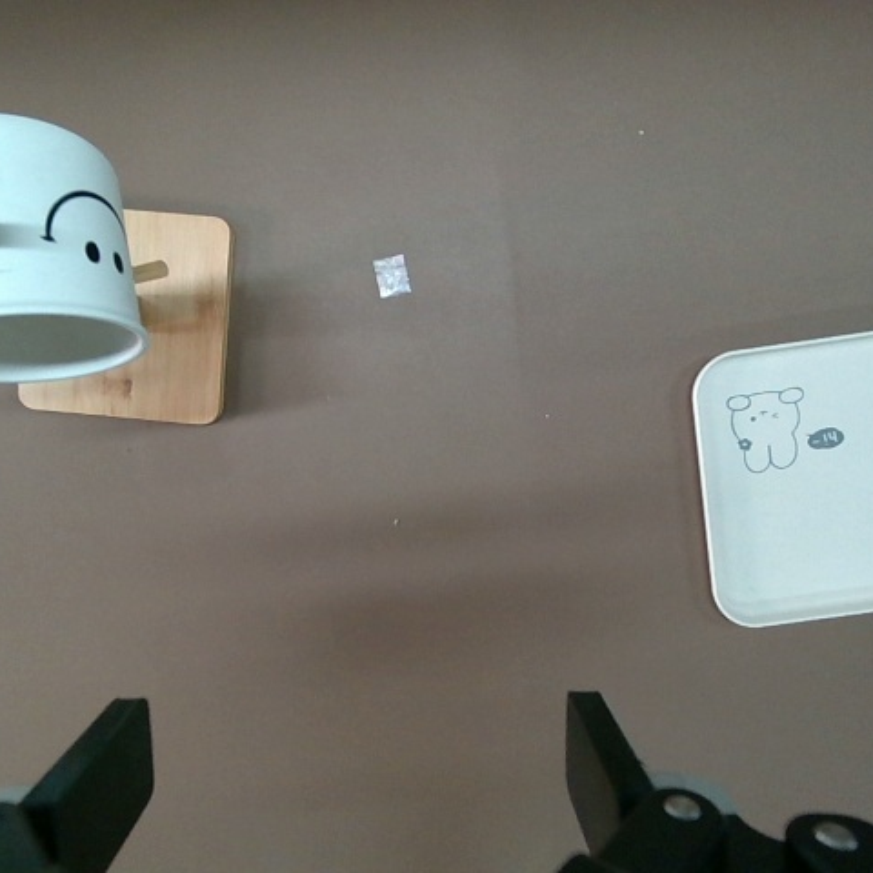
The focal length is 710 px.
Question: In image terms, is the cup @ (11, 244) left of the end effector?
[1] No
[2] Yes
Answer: 2

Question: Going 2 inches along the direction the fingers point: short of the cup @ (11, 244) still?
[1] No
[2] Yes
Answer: 2

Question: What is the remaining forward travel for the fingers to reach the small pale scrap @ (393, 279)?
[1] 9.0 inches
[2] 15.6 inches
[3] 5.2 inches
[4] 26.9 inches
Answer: 2

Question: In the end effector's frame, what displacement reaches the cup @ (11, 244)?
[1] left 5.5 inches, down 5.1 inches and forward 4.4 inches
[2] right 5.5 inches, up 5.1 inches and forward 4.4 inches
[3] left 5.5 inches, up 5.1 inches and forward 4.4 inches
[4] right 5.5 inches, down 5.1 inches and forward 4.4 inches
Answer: 3

